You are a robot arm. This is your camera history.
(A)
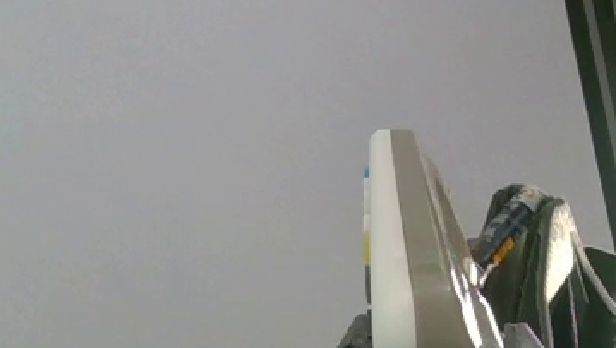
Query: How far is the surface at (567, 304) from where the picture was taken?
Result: 233 mm
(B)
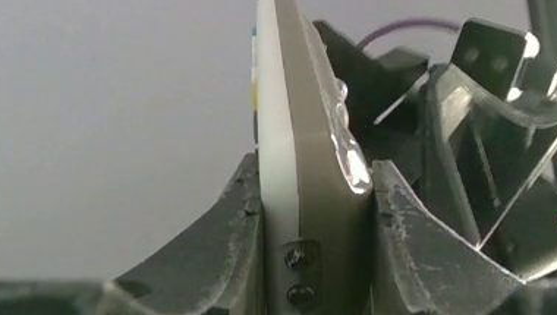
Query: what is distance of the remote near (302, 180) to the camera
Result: 113 mm
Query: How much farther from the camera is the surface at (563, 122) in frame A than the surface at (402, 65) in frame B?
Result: 634 mm
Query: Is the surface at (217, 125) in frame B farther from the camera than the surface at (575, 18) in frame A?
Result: no
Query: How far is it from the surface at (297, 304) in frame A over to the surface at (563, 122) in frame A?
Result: 428 mm
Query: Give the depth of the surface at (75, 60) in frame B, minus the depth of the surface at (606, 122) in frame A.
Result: -1785 mm
